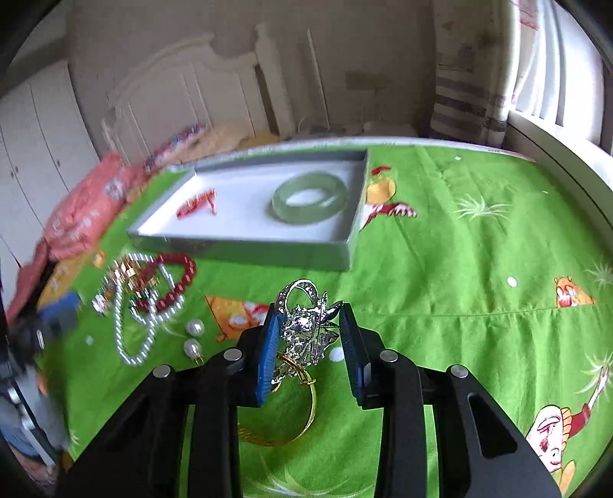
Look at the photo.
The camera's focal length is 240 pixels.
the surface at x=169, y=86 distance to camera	883 millimetres
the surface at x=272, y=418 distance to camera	111 millimetres
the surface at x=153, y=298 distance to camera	179 millimetres
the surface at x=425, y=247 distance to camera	176 millimetres
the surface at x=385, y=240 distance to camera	193 millimetres
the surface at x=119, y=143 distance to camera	1232 millimetres
